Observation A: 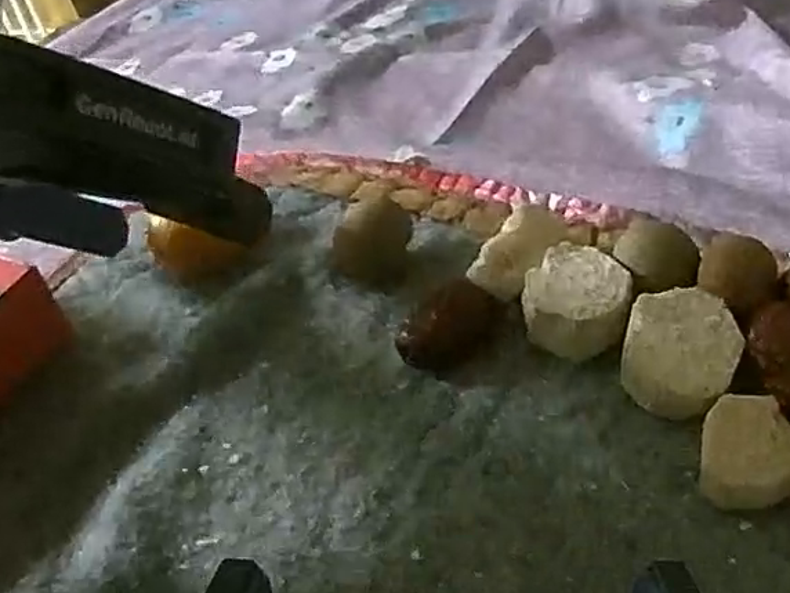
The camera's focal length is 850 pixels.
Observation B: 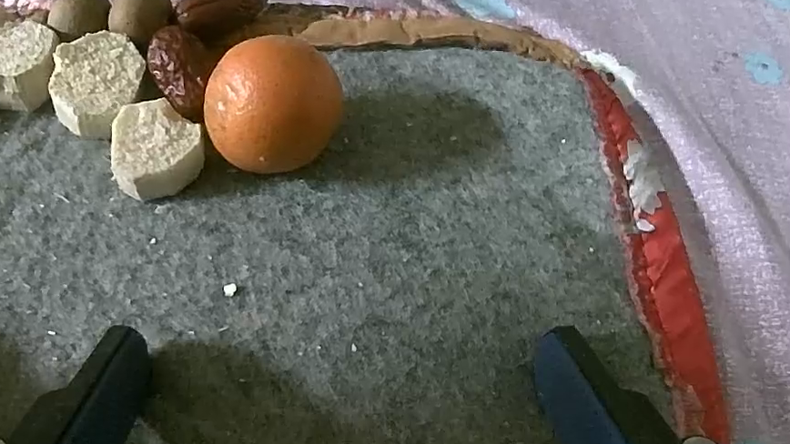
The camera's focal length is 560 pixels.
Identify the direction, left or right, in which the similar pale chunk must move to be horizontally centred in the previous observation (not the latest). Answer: Left.
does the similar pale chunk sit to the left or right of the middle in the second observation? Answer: Left.
